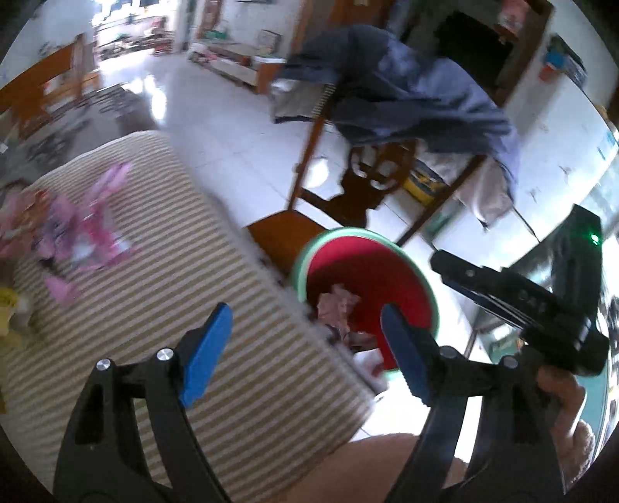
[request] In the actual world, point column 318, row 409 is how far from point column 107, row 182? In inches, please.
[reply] Roughly 11.9in
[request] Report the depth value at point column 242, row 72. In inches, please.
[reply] Roughly 81.0in
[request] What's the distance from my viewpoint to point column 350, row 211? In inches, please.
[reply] Roughly 25.4in
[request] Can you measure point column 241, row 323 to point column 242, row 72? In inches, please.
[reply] Roughly 109.1in
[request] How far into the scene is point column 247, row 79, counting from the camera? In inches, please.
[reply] Roughly 82.1in
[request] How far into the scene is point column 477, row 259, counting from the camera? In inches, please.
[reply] Roughly 51.5in
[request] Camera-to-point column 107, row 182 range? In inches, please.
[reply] Roughly 7.3in
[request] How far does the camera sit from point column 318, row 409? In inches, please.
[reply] Roughly 6.2in
